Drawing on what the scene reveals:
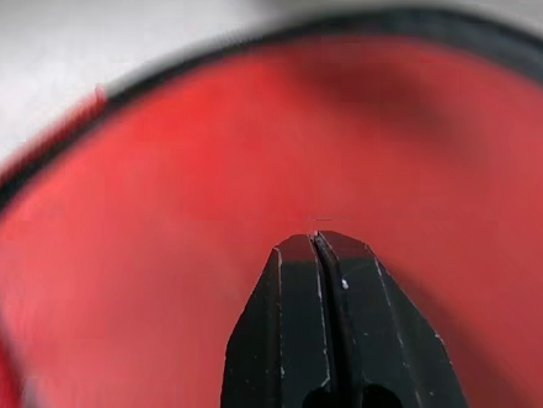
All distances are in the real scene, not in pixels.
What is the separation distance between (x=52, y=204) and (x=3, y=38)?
92mm

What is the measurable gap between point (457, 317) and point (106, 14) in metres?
0.148

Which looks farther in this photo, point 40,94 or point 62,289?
point 40,94

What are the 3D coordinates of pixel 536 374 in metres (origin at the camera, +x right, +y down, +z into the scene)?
(0.049, 0.032, 0.091)

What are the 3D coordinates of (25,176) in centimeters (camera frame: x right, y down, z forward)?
(-6.7, -0.7, 12.8)

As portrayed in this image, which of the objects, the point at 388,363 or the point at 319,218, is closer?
the point at 388,363

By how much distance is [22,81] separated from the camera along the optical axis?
6.10 inches

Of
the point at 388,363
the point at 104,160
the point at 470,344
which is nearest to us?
the point at 388,363

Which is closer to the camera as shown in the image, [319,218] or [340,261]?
[340,261]

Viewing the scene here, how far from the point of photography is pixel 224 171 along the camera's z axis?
0.124 meters

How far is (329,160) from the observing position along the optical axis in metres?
0.122

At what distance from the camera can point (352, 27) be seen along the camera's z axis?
145 millimetres

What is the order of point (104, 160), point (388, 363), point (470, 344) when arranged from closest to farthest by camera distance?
point (388, 363)
point (470, 344)
point (104, 160)

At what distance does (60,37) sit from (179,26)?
0.045 metres

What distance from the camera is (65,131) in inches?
5.29

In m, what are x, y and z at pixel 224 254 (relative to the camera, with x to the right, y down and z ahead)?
(-0.011, 0.012, 0.112)

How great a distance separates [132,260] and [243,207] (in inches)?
1.15

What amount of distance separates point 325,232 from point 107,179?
2.35 inches

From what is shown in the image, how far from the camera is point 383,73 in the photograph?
0.439ft

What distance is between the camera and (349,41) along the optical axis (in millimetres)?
142

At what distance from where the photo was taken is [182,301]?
0.107 metres

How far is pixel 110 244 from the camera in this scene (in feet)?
0.381

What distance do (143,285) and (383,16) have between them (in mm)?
105
